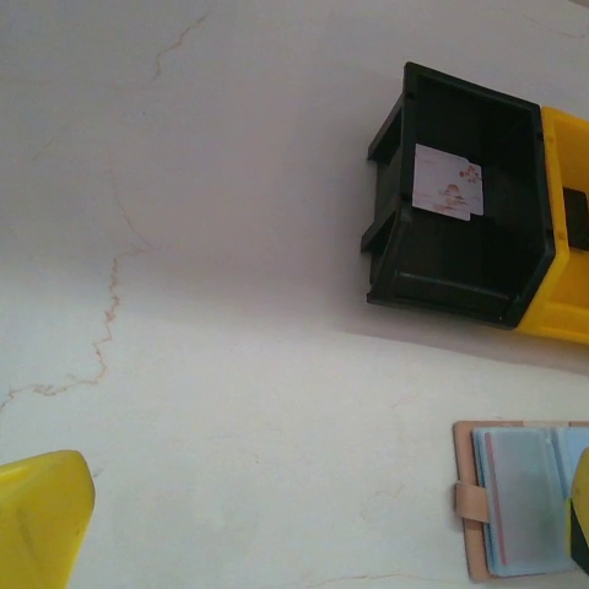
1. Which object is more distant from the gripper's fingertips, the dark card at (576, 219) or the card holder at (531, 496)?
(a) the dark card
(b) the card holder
a
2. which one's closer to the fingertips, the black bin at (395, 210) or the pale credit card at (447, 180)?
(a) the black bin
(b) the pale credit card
a
